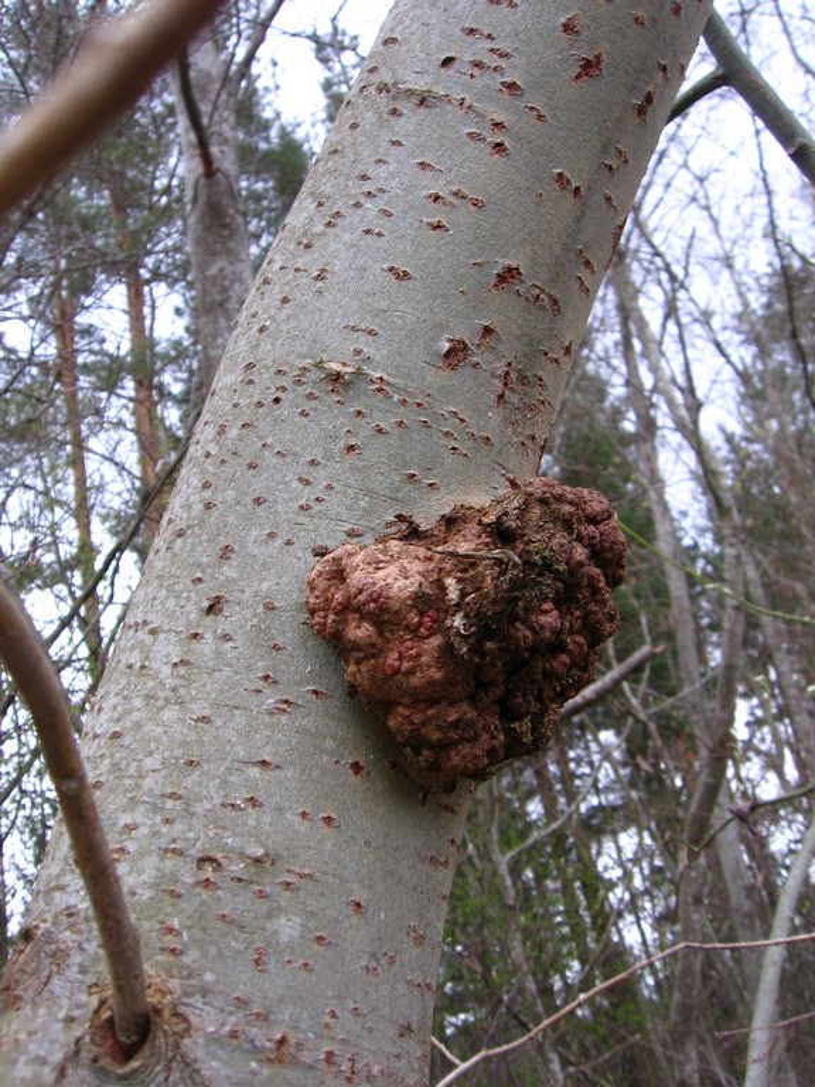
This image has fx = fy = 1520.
So how far is the spot at pixel (435, 181) from the thin bare branch seen at (194, 115) in meters? 2.10m
What's the length of the vector from the spot at pixel (402, 82) to the spot at pixel (96, 71) in meters? 0.96m
Which is nearer in depth, the thin bare branch seen at (194, 115) or the spot at pixel (435, 181)? the spot at pixel (435, 181)
Where along the depth axis is the spot at pixel (96, 71), counting from the camera in meters? 2.05m
Distance from camera to the spot at pixel (402, 82): does it exceed 1.4m? True or false? true
Tell me how far into the scene the spot at pixel (524, 296) sits, measured from the camera. (in meters) 2.81m
